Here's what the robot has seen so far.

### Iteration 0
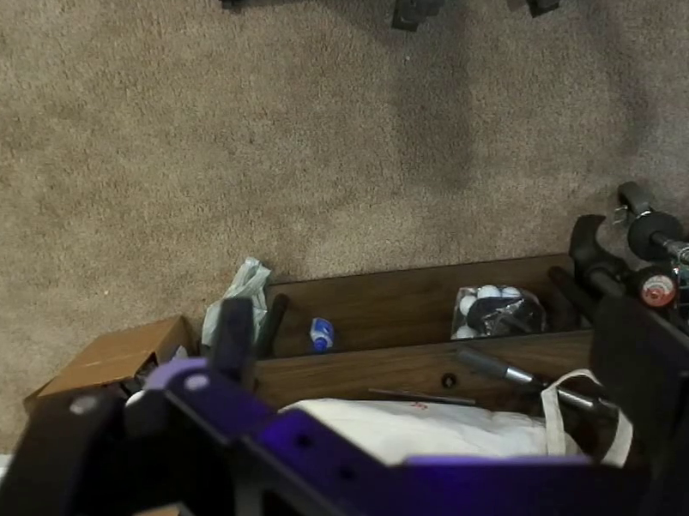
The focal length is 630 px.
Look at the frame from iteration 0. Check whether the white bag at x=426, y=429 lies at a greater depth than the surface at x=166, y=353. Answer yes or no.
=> no
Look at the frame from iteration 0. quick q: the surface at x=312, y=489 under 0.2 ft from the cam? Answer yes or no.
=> no

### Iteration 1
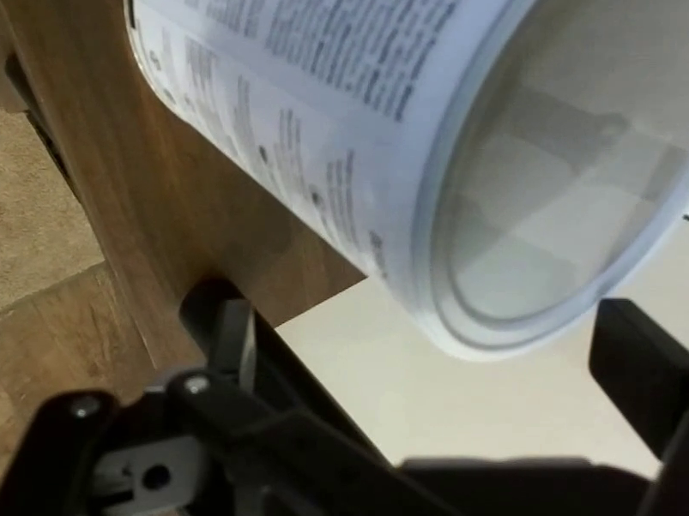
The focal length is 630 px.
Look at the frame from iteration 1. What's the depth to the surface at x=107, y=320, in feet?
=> The camera is separated from the surface at x=107, y=320 by 6 ft.
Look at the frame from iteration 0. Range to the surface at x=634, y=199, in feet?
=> The distance between the camera and the surface at x=634, y=199 comes out to 4 ft.
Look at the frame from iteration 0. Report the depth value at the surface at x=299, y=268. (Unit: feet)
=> Seen from the camera, the surface at x=299, y=268 lies at a depth of 4 ft.
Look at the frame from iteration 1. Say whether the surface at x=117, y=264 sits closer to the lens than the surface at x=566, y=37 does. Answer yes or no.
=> no
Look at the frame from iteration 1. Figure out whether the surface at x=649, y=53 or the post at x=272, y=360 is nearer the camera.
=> Comparing how far the post at x=272, y=360 and the surface at x=649, y=53 are from the camera, the nearer is the surface at x=649, y=53.
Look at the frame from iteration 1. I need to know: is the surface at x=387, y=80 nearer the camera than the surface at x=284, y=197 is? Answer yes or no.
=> yes
